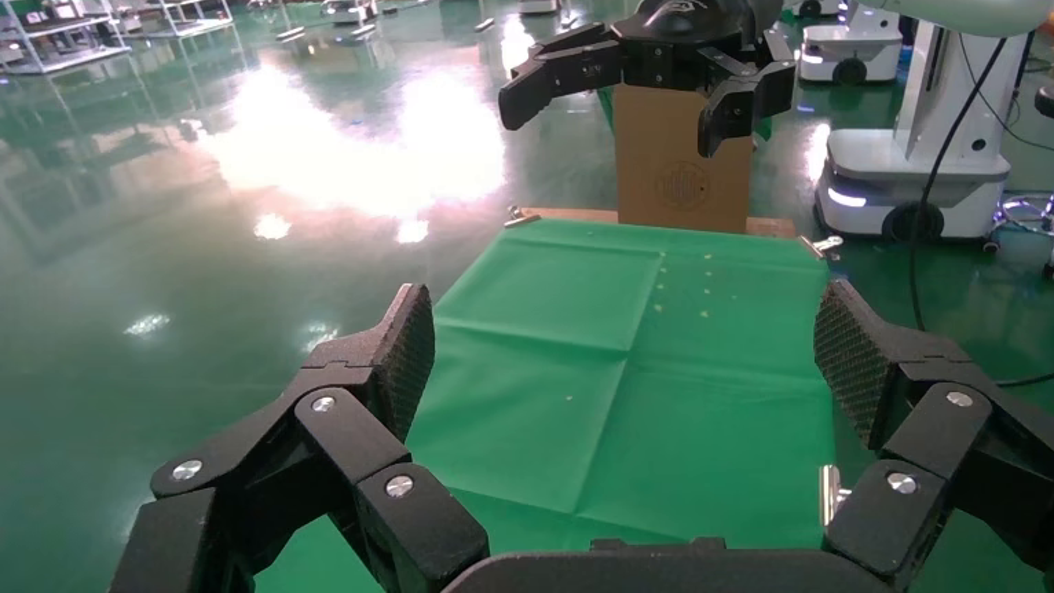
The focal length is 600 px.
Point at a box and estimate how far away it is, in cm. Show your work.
Pixel: (683, 190)
Endpoints: (615, 154), (750, 163)
Size in the image = √((750 - 615)² + (163 - 154)²) = 135 px
Physical size ≈ 36.4 cm
Depth = focal length × physical size / size in the image = 600 × 36.4 / 135 = 161.8 cm
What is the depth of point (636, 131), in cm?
159.1
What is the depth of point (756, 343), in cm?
82.8
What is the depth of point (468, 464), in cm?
67.3
